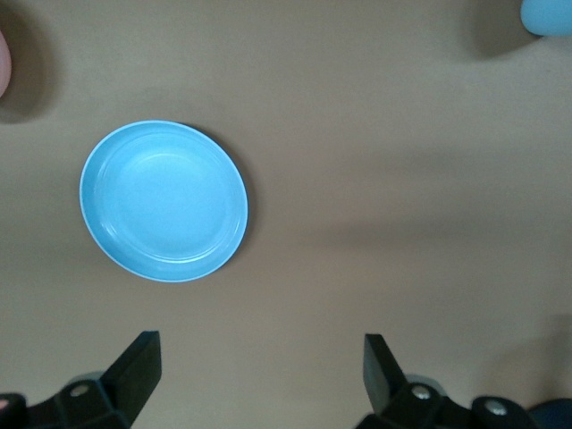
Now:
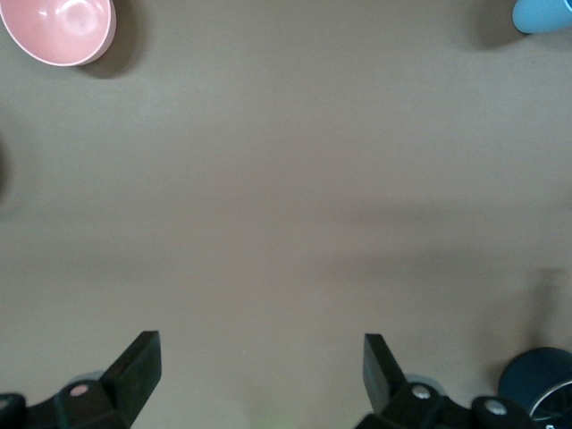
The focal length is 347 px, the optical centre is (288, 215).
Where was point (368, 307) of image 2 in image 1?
[353, 363]
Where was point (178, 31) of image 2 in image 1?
[94, 60]
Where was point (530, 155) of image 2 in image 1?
[544, 186]
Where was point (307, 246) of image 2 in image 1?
[277, 302]
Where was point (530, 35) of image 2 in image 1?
[544, 37]
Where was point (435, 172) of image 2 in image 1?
[426, 211]
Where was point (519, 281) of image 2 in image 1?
[531, 328]
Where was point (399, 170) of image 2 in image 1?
[381, 211]
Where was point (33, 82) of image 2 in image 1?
out of view
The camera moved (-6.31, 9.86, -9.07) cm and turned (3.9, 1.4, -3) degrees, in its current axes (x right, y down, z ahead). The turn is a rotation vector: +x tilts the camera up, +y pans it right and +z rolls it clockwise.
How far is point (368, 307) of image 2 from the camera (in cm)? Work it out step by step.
Match in image 1: (353, 363)
Lens distortion: small
With the camera's turn undone = (353, 363) rotated by (-3.9, -1.4, 3) degrees = (338, 394)
Parallax in y = 394 - 307 = 87 px
Pixels from centre = 394 - 215 = 179 px
Depth = (focal length * move down - pixels from centre * move ahead) / parallax = (347 * 9.86 - 179 * (-9.07)) / 87 = (3421.42 - (-1623.53)) / 87 = 5044.95 / 87 = 58.0 cm
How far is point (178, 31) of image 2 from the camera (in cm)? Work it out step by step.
Match in image 1: (94, 60)
Lens distortion: small
With the camera's turn undone = (94, 60) rotated by (-3.9, -1.4, 3) degrees = (96, 76)
Parallax in x = 96 - 178 = -82 px
Pixels from centre = 96 - 288 = -192 px
Depth = (focal length * move right - pixels from centre * move ahead) / parallax = (347 * (-6.31) - (-192) * (-9.07)) / (-82) = (-2189.57 - 1741.44) / (-82) = -3931.01 / (-82) = 47.9 cm
